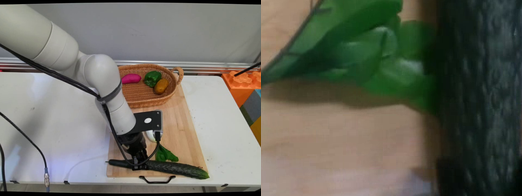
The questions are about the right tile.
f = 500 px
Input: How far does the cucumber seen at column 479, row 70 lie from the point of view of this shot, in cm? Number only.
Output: 17.7
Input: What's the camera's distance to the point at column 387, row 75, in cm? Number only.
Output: 20.5
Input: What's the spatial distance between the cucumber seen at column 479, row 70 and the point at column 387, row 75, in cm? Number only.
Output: 4.3
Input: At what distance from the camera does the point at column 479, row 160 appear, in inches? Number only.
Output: 7.0
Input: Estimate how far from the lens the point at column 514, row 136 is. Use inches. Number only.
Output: 7.0
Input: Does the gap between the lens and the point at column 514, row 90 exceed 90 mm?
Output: yes
